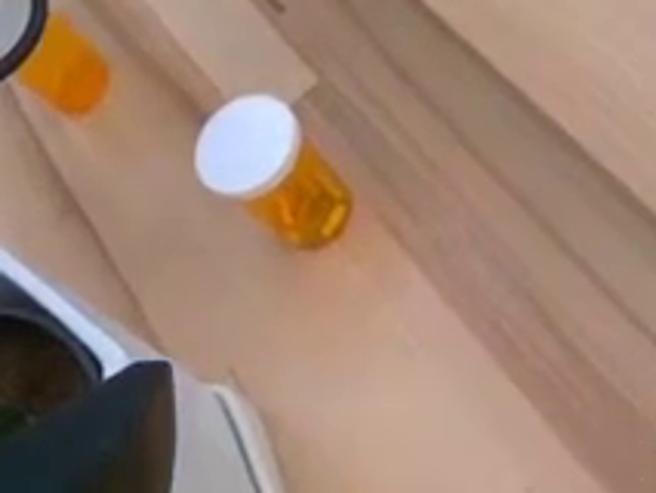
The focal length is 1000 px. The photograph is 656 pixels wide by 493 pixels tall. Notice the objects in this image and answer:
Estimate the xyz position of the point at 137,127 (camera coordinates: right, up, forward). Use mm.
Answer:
(-100, 62, 524)

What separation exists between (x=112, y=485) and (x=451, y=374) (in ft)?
1.05

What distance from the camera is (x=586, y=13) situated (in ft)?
1.25

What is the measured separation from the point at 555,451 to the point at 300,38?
243 millimetres

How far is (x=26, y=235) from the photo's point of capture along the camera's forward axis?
527 millimetres

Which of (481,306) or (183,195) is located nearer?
(481,306)

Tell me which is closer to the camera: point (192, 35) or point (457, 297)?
point (457, 297)

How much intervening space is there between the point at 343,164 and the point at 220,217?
66mm

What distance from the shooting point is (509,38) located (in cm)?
39.2

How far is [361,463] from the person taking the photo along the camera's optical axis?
39.9 centimetres

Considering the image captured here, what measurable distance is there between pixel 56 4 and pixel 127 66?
82 millimetres

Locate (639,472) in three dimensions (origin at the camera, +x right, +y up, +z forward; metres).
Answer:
(0.109, -0.080, 0.352)

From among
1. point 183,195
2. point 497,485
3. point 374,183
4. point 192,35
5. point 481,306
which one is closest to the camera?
point 497,485

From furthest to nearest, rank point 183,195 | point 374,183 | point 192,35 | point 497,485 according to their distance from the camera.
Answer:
1. point 192,35
2. point 183,195
3. point 374,183
4. point 497,485

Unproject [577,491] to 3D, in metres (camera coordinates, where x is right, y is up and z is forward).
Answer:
(0.089, -0.088, 0.359)

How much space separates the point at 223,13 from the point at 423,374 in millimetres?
236

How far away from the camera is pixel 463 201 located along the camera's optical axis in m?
0.42

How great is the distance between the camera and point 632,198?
13.73 inches

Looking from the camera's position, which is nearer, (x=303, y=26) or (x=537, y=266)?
(x=537, y=266)

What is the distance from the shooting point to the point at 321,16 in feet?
1.64

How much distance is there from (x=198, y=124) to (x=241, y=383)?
0.14 meters

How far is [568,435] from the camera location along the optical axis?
0.37m

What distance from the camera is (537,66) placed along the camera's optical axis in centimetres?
38.2
